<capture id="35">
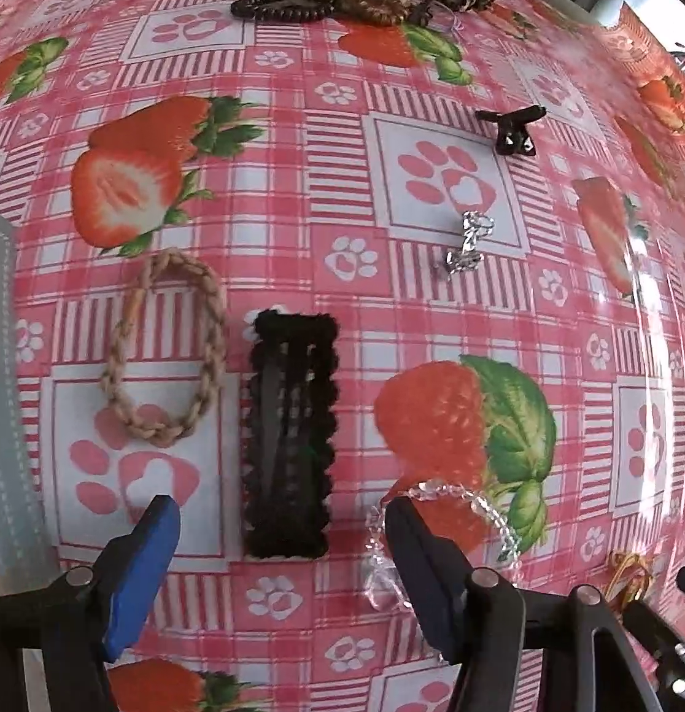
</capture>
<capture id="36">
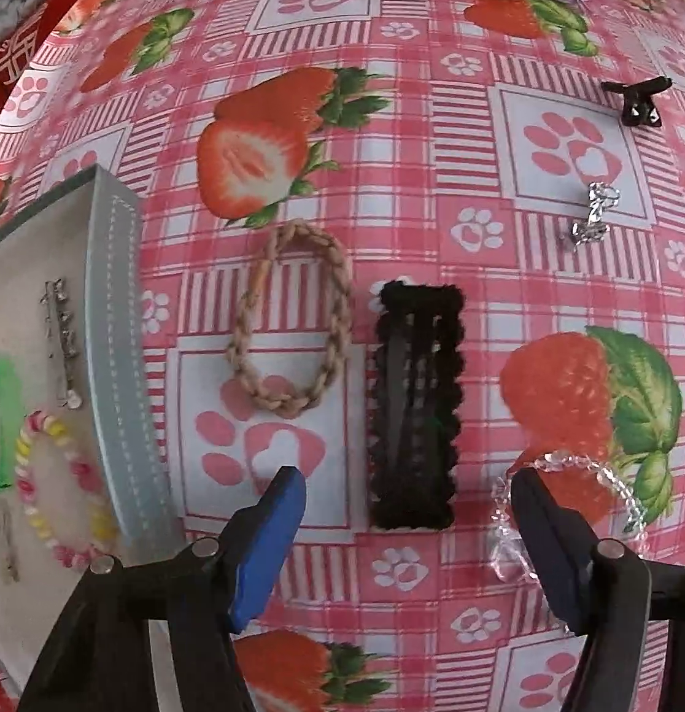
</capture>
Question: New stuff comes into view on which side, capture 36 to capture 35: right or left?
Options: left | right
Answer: right

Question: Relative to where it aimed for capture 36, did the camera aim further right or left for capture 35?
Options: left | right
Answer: right

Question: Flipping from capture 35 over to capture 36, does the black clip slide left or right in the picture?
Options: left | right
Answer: right

